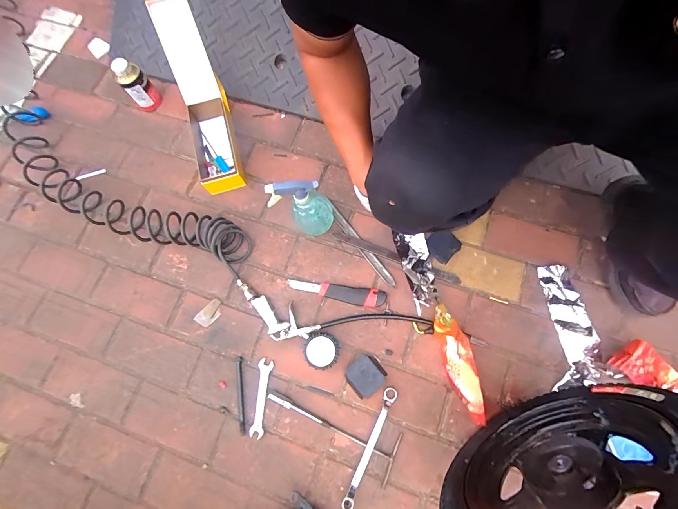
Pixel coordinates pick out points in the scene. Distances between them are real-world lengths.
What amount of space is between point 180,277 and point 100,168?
0.368 metres

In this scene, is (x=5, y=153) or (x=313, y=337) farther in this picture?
(x=5, y=153)

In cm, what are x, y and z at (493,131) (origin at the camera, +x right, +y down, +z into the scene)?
(15.4, -12.2, 30.8)

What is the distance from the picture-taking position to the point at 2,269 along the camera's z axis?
0.738 metres

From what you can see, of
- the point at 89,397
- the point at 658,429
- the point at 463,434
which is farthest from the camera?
the point at 89,397

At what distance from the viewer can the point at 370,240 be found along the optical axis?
2.285ft

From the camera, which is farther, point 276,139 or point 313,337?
point 276,139

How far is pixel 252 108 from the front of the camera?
80.4 centimetres

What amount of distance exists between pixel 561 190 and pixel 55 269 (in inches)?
46.20

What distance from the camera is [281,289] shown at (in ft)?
2.235

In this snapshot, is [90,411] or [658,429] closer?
[658,429]

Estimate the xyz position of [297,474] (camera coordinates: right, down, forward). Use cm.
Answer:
(-7.9, 41.6, 58.6)

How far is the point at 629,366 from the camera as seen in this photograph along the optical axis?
57.3cm

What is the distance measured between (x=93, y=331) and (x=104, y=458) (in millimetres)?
252

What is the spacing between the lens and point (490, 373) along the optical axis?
24.03 inches

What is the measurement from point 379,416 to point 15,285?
2.851ft

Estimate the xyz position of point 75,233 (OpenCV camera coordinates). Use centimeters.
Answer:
(-62.2, -5.0, 73.1)

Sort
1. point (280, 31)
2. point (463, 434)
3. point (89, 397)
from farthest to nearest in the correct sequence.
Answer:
point (280, 31) → point (89, 397) → point (463, 434)

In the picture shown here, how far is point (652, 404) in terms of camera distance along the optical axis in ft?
1.307

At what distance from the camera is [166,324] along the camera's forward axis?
67.1cm

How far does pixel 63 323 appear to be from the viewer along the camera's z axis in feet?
2.230

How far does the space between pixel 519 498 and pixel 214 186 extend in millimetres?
785

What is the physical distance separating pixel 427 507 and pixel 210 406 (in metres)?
0.454
